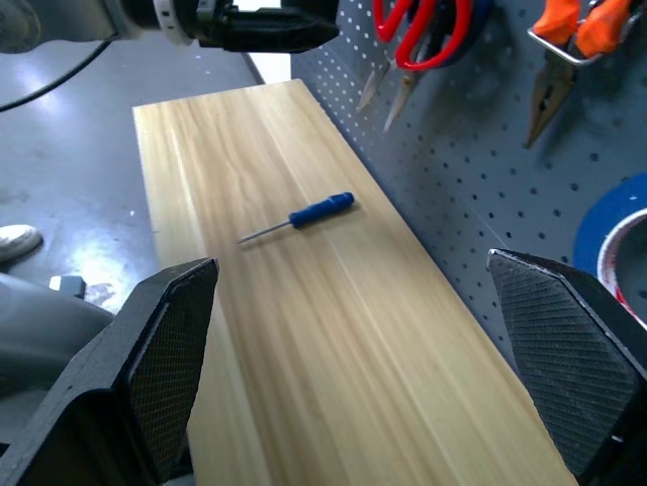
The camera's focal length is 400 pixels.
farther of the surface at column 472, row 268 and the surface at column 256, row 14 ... the surface at column 472, row 268
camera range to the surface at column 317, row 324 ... 15.5 inches
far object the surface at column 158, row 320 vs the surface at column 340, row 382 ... the surface at column 340, row 382
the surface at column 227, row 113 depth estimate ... 25.8 inches
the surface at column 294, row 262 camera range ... 17.6 inches
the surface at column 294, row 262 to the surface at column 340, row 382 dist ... 5.6 inches
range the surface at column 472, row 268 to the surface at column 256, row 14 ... 12.1 inches
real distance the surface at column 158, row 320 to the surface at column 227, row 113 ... 25.1 inches
